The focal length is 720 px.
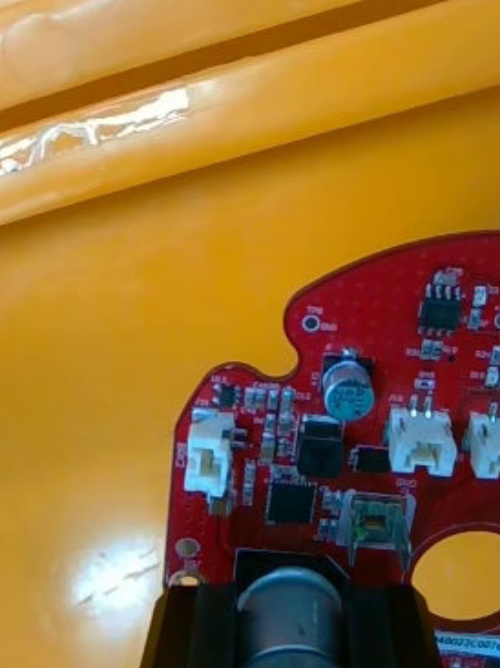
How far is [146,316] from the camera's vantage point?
7.91 inches

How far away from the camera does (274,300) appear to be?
0.20m

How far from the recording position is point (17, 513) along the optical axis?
22.9cm

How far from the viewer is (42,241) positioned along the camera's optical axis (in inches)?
7.61

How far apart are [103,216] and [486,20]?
113mm

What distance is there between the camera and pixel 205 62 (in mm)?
114

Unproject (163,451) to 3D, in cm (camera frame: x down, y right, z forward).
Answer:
(3.4, -2.5, 21.8)

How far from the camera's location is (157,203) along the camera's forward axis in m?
0.19

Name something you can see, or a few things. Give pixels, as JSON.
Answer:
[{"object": "round red circuit board", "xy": [479, 433]}]

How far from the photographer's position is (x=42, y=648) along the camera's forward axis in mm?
250

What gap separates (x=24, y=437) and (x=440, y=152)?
143 millimetres

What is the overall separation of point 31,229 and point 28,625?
134 millimetres

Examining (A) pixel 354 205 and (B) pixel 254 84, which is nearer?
(B) pixel 254 84

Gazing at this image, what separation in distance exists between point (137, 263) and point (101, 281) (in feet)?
0.04

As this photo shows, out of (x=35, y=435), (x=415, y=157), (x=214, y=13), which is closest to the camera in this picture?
(x=214, y=13)

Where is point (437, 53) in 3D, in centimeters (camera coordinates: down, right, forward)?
(-4.6, 3.0, 11.2)

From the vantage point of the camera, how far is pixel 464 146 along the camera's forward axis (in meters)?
0.18

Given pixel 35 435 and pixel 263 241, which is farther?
pixel 35 435
